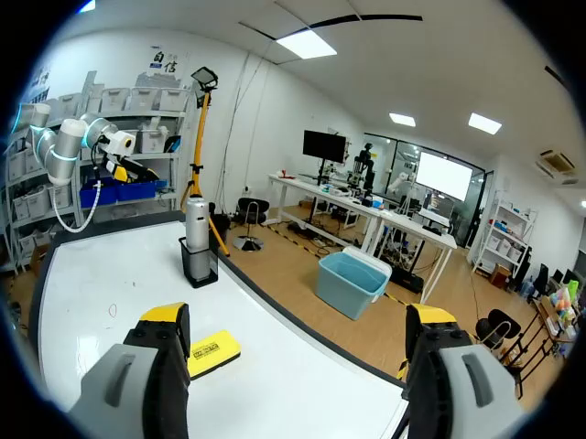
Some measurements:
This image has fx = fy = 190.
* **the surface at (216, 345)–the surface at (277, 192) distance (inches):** 134.7
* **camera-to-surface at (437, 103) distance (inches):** 84.9
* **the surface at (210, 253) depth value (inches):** 15.2
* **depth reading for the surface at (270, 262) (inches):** 77.0
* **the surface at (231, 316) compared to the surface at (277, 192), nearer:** surface at (231, 316)
